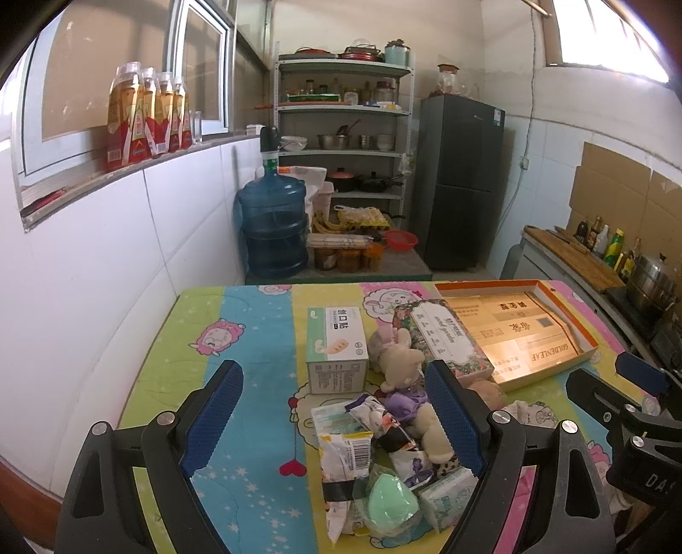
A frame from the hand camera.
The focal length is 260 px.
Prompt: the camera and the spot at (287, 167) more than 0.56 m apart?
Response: Yes

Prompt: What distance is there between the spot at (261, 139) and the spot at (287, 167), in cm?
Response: 39.7 cm

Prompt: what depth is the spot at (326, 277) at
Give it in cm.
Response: 108.6 cm

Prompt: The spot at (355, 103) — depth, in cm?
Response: 172.1 cm

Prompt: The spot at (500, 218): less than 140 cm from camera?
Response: No

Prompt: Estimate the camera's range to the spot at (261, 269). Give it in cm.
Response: 107.4 cm

